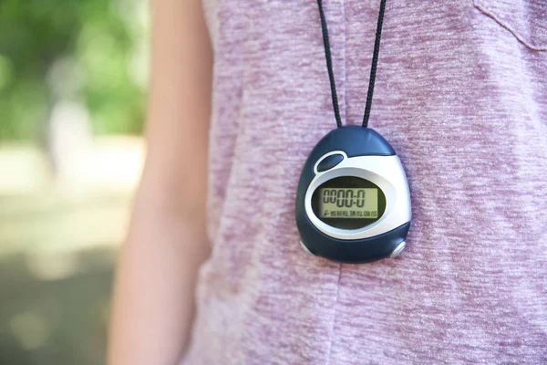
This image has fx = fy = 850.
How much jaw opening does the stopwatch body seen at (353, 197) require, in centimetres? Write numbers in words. Five centimetres
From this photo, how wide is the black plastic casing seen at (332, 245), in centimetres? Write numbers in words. Five centimetres
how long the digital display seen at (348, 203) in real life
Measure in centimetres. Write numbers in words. Three centimetres
